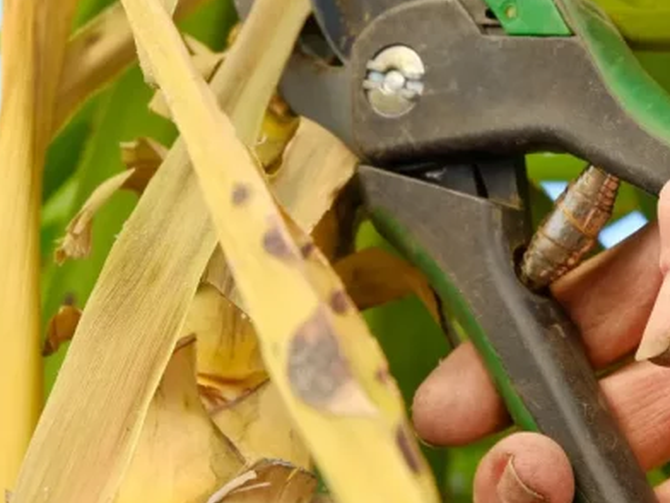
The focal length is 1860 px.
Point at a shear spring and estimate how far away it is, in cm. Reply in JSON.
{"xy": [570, 228], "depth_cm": 38.7}
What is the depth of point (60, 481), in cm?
33.0
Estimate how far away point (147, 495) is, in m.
0.35
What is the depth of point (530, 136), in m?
0.39
